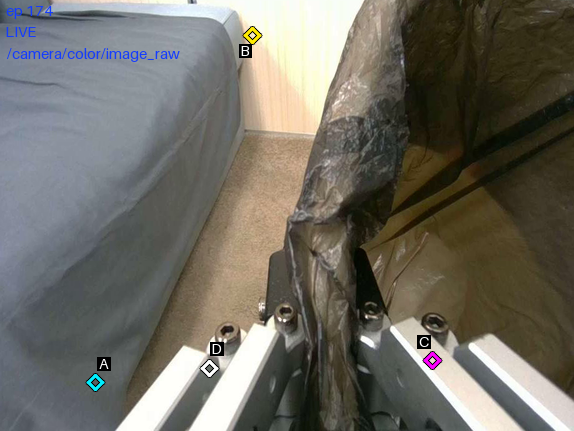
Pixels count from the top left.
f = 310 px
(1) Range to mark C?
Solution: ~78 millimeters
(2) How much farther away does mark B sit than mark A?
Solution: ~419 millimeters
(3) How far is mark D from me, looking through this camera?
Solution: ~87 millimeters
